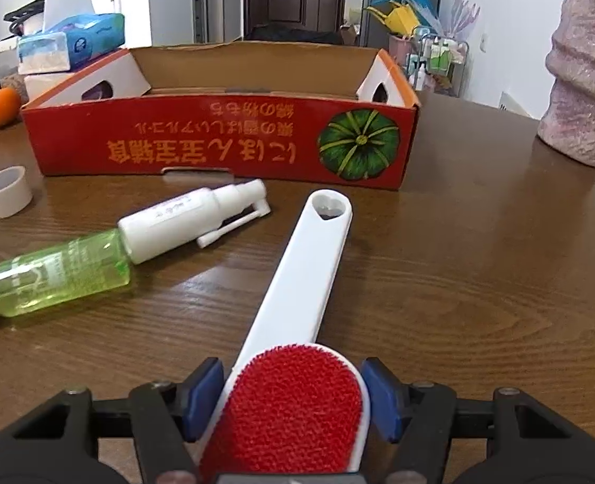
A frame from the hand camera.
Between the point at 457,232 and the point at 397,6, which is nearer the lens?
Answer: The point at 457,232.
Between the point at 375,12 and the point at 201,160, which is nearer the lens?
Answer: The point at 201,160.
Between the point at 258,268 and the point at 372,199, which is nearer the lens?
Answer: The point at 258,268.
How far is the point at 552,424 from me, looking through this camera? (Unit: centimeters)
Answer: Approximately 6.6cm.
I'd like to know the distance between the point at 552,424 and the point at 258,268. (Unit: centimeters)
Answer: Approximately 17.9cm.
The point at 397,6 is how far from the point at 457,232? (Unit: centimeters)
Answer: Approximately 257.1cm.
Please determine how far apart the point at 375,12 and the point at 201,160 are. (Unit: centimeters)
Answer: Approximately 262.1cm.
